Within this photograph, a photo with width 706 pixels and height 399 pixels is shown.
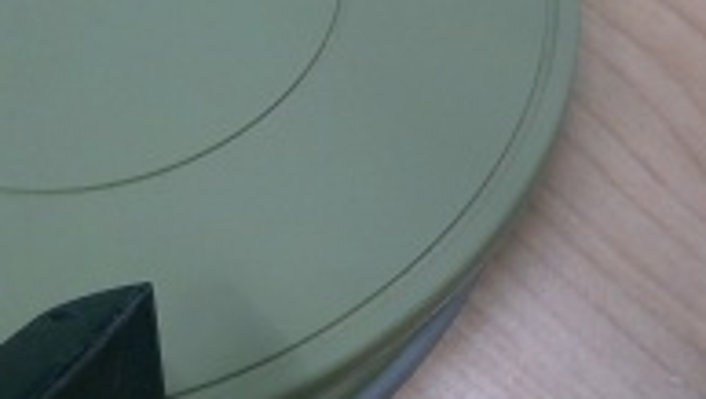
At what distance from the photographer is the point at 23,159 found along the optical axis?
4.34 inches

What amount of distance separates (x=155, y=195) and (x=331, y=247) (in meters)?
0.02

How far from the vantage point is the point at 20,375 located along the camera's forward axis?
67 millimetres

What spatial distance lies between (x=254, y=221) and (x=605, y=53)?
2.90 inches

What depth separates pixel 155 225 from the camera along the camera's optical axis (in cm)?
10.4

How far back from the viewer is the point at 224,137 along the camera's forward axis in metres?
0.11

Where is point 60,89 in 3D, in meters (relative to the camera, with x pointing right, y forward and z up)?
(-0.040, 0.117, 0.015)

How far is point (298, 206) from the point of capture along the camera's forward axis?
11.7 cm

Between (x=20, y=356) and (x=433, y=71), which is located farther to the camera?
(x=433, y=71)

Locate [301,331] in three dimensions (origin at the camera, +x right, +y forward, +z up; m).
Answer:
(-0.007, 0.109, -0.018)

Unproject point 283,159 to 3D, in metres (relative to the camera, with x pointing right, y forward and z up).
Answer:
(-0.010, 0.120, 0.006)

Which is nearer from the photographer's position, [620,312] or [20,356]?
[20,356]

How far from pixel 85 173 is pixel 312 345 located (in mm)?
37

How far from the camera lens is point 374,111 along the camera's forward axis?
10.8cm

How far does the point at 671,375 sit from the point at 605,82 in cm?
5.6

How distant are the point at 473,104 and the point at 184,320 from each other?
4.7 centimetres

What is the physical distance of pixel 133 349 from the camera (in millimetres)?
79

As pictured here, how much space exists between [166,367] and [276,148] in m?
0.04

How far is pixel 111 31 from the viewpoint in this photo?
0.405ft

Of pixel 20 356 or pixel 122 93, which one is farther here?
pixel 122 93

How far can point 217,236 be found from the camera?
0.12 meters
